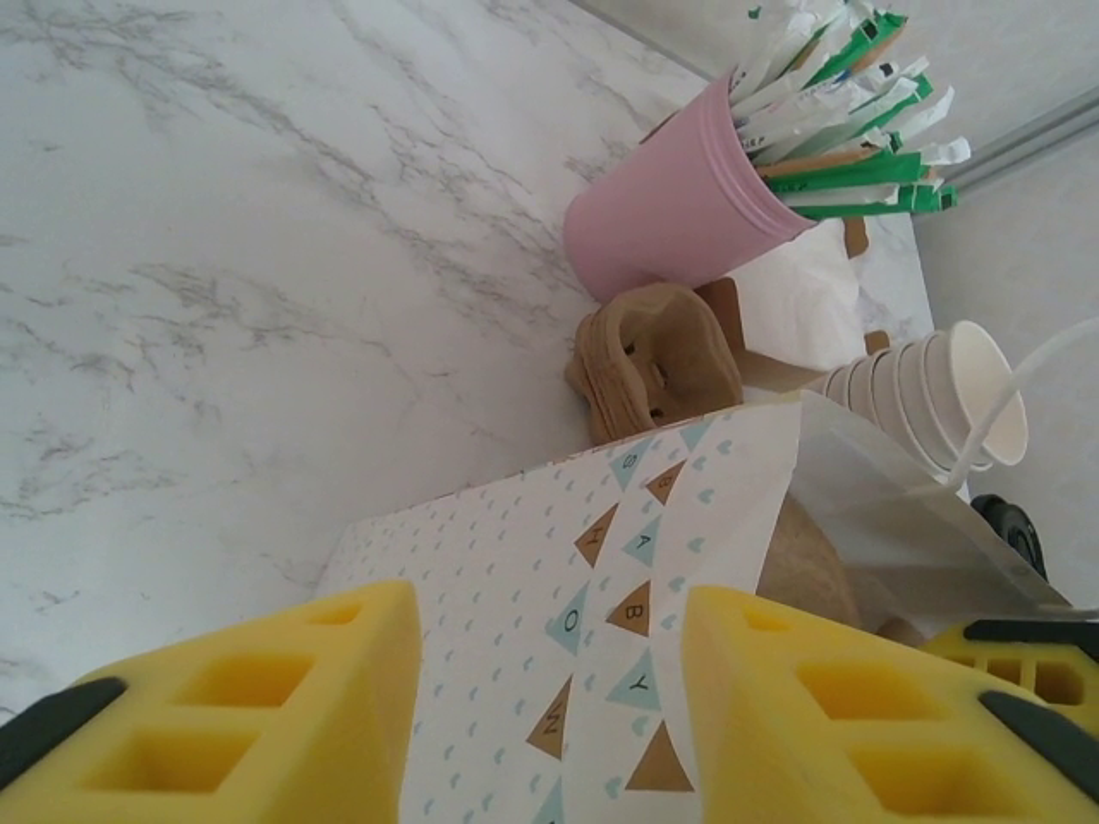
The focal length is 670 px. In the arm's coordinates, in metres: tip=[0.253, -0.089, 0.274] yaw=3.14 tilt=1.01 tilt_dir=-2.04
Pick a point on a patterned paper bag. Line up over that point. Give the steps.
Patterned paper bag: pixel (660, 515)
Going straight down, the gripper lands at: (216, 637)
Gap right in the image ~ 0.055 m
Gap up in the image ~ 0.027 m
Image right, in the arm's axes = (cos(yaw), sin(yaw)) = (cos(3.14), sin(3.14)) = (-1.000, 0.002)
Image up, in the arm's axes = (-sin(yaw), cos(yaw)) = (-0.002, -1.000)
Move = gap right * image right + gap up * image up = 0.055 * (-1.000, 0.002) + 0.027 * (-0.002, -1.000) = (-0.055, -0.027) m
Goal = tip + move = (0.253, -0.089) + (-0.055, -0.027) = (0.198, -0.116) m
Length of the move = sqrt((-0.055)**2 + (-0.027)**2) = 0.061 m
Lined up already (within 0.02 m)? 0.061 >= 0.02, so no
